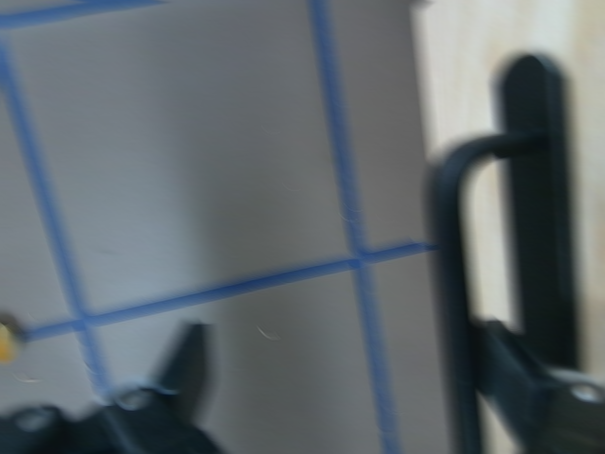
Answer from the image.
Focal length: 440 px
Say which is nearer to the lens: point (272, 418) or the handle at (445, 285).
handle at (445, 285)
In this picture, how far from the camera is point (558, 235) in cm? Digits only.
15.4
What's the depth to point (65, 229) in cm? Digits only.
34.9
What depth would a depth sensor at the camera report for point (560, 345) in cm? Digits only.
15.9
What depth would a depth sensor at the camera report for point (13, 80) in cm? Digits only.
32.6
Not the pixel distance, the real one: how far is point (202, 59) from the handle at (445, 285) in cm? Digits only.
28.0
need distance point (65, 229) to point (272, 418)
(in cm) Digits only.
23.9
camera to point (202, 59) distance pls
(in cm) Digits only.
33.9
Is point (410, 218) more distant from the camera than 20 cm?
Yep
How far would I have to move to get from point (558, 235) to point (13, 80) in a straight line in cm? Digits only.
36.9
